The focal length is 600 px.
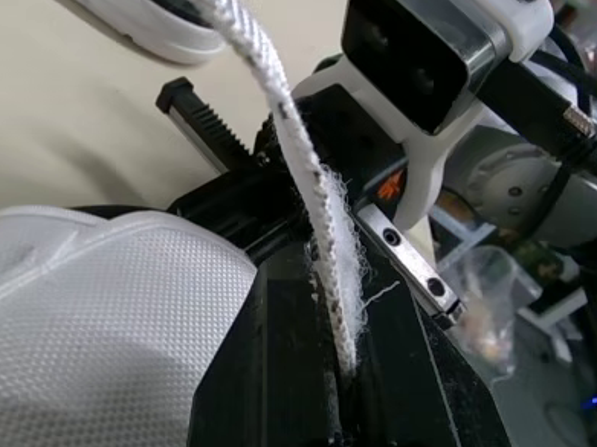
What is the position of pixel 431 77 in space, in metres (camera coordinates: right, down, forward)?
(0.033, -0.037, 0.155)

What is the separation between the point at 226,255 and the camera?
5.86 inches

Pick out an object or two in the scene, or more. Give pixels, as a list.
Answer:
- strap (287, 148)

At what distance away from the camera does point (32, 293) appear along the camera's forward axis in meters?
0.110

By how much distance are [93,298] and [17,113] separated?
134mm

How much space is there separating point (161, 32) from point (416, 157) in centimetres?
17.3

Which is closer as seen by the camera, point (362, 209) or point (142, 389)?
point (142, 389)

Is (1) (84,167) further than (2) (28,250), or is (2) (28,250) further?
(1) (84,167)

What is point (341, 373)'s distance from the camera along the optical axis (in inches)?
2.60

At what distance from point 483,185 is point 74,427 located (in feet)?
0.690

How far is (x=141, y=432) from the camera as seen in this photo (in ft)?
0.301

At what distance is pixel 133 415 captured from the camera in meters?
0.094

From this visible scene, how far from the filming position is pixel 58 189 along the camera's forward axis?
0.669 feet

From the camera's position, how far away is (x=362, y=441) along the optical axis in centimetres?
6.1

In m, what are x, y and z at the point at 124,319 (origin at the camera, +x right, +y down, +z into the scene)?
(-0.033, 0.018, 0.112)

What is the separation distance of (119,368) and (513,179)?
0.648ft

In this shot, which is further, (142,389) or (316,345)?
(142,389)

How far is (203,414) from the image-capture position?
61mm
